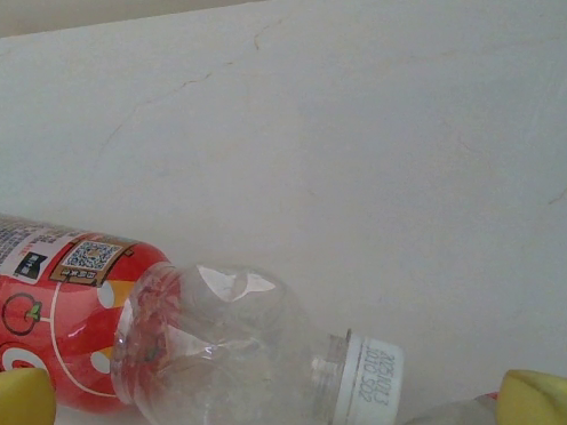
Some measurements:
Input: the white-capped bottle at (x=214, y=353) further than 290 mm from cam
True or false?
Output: false
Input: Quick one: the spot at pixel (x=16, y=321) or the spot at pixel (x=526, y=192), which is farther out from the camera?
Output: the spot at pixel (x=526, y=192)
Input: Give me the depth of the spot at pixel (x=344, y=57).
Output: 318 mm
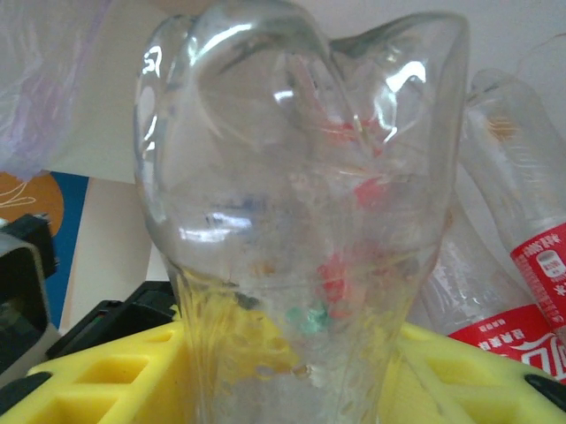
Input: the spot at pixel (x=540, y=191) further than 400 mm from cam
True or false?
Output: false
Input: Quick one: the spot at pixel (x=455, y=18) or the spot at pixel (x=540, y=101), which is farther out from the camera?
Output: the spot at pixel (x=455, y=18)
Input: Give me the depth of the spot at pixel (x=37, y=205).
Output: 622 mm
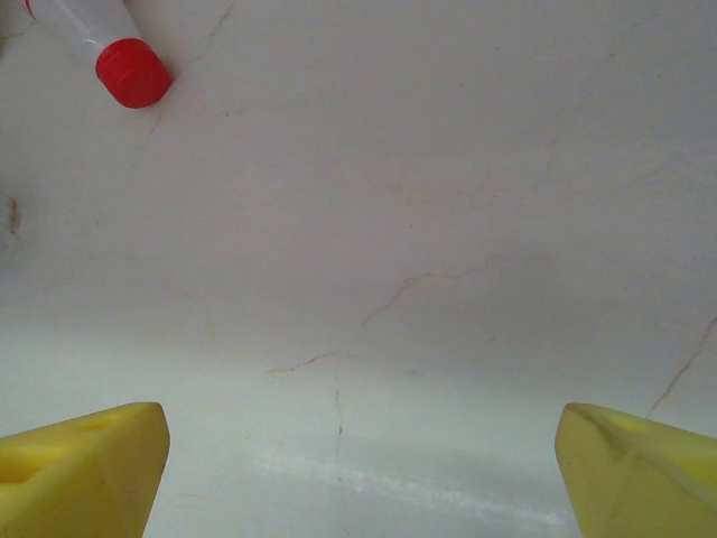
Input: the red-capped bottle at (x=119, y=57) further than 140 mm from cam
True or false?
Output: true
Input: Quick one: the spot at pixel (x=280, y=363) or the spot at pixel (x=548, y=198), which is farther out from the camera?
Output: the spot at pixel (x=280, y=363)
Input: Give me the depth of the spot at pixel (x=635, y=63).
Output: 163 mm
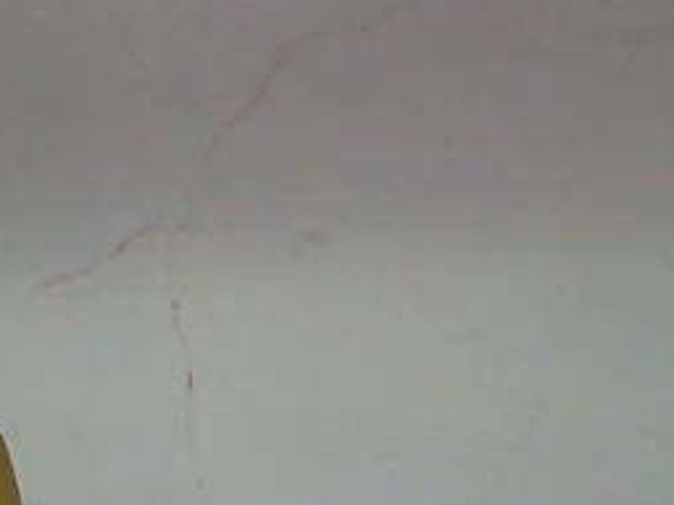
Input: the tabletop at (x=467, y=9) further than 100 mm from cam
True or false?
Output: true
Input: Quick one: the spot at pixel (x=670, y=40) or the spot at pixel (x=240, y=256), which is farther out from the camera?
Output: the spot at pixel (x=240, y=256)
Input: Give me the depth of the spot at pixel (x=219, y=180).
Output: 233 mm
